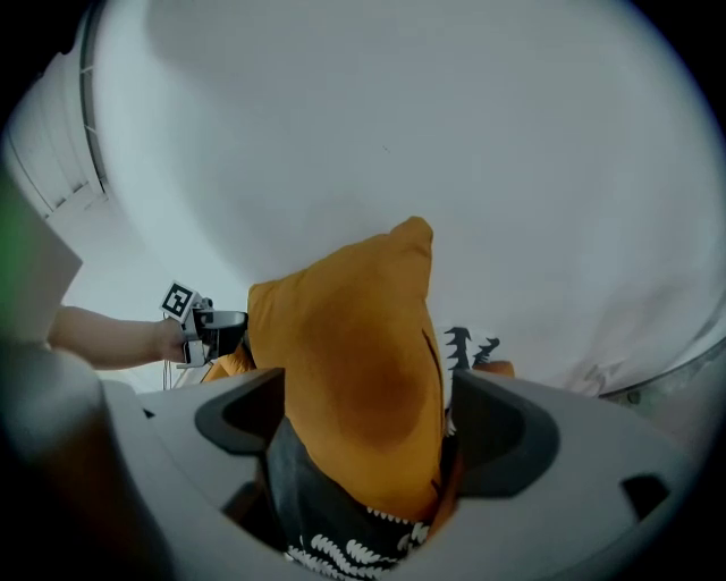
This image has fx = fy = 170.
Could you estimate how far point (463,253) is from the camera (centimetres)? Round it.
15 centimetres
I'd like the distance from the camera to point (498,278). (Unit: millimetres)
150 millimetres
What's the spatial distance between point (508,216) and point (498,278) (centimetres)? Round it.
7 centimetres
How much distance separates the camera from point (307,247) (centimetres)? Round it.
22 centimetres
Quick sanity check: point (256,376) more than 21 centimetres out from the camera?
no
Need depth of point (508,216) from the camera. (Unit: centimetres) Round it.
11 centimetres
